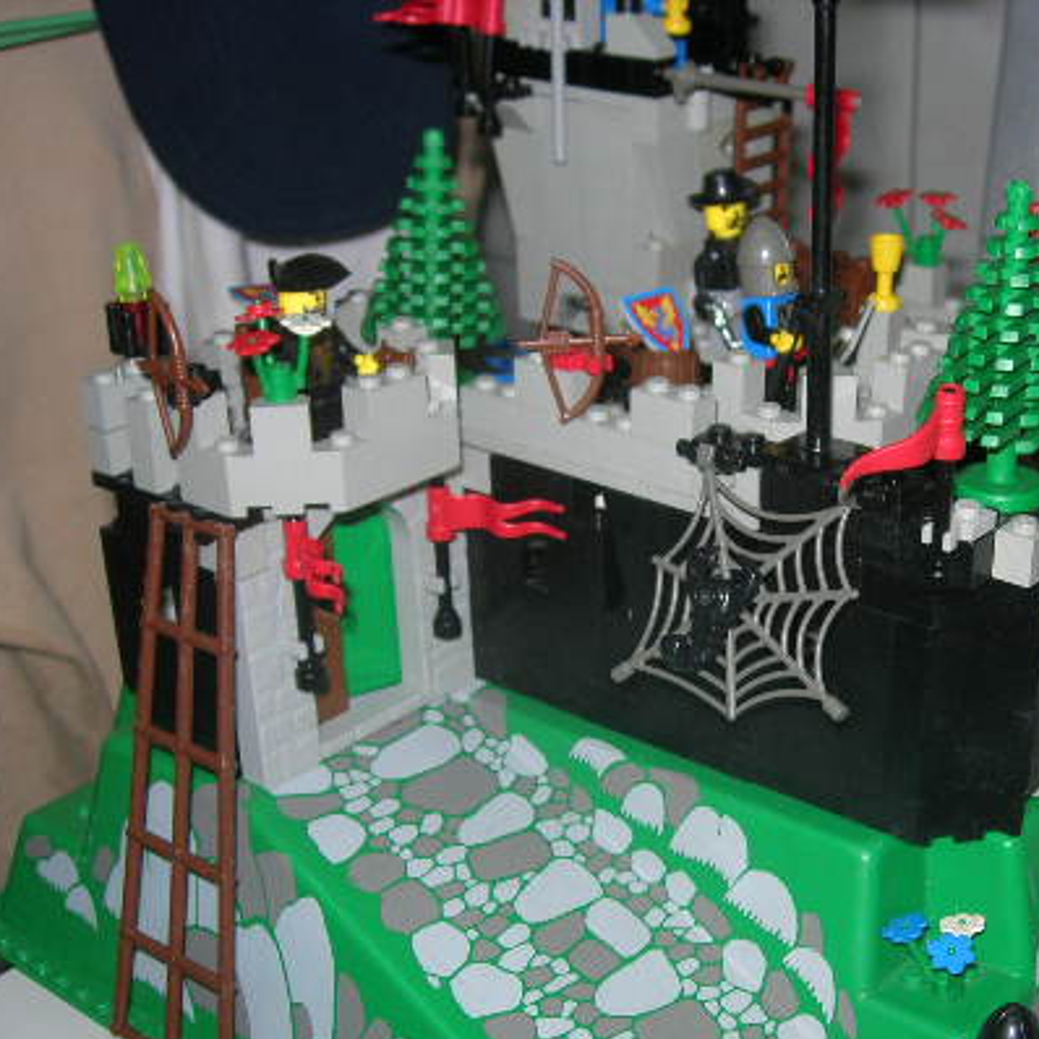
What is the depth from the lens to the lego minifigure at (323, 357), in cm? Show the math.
Edge pixels: (292, 256), (341, 426)
Real size parallel to the image plane ≈ 4.1 cm
Size in pixels = √((341 - 292)² + (426 - 256)²) = 177 px
Focal length ≈ 1830 px
Distance = focal length · real size / size in pixels = 1830 · 4.1 / 177 = 42.4 cm
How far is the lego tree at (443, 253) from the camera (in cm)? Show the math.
Edge pixels: (446, 132), (417, 327)
Real size parallel to the image plane ≈ 4.7 cm
Size in pixels = √((446 - 417)² + (327 - 132)²) = 197 px
Distance = focal length · real size / size in pixels = 1830 · 4.7 / 197 = 43.7 cm
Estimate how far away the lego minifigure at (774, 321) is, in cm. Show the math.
Edge pixels: (771, 216), (779, 409)
Real size parallel to the image plane ≈ 4.3 cm
Size in pixels = √((779 - 771)² + (409 - 216)²) = 193 px
Distance = focal length · real size / size in pixels = 1830 · 4.3 / 193 = 40.8 cm
